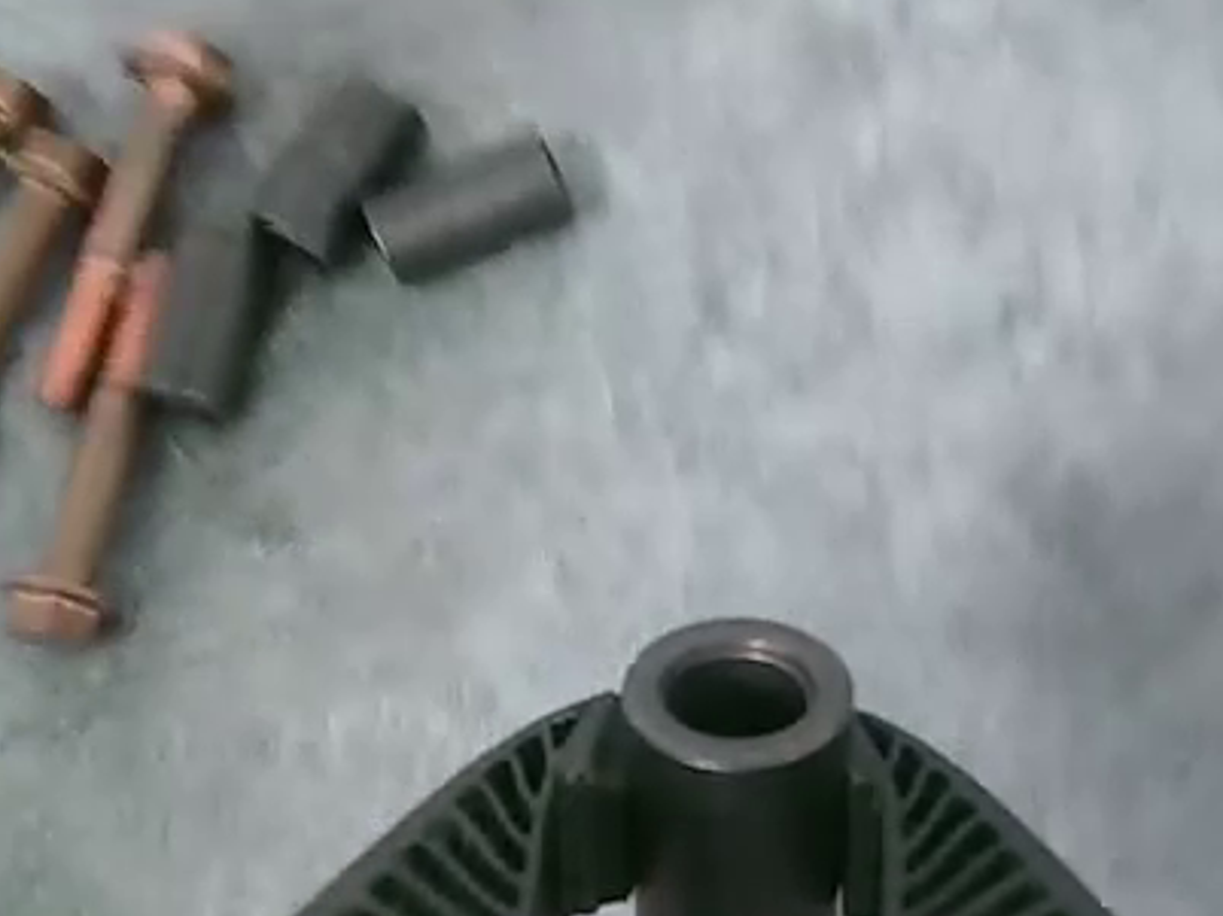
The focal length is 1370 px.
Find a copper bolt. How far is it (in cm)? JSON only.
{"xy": [187, 77], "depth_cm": 25.9}
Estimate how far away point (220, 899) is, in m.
0.23
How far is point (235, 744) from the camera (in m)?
0.24
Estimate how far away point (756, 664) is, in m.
0.13
